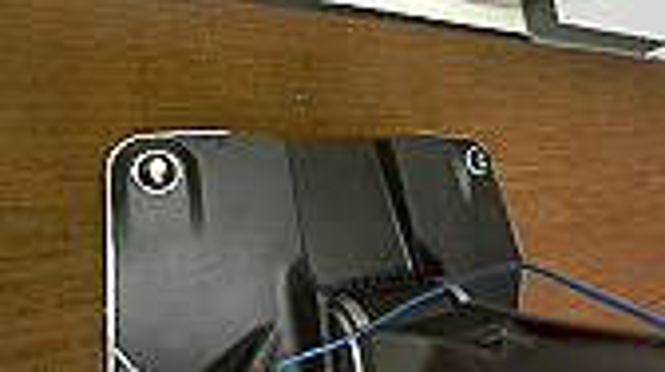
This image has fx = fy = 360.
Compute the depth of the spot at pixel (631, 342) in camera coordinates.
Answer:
207 mm
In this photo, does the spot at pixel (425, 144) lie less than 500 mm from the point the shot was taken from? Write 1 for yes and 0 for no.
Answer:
0
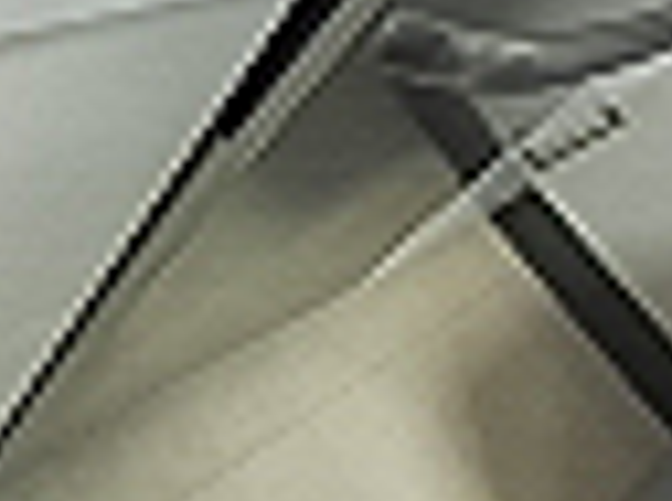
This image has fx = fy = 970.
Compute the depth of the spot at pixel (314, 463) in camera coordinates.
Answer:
1278 mm
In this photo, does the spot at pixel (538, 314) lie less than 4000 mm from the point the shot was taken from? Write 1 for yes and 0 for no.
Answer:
1
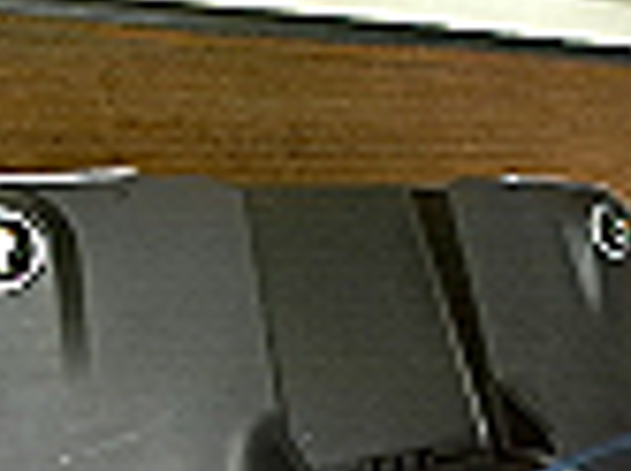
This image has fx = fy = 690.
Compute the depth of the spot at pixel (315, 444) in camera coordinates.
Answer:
509 mm
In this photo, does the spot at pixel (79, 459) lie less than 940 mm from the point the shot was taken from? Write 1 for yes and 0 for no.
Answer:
1
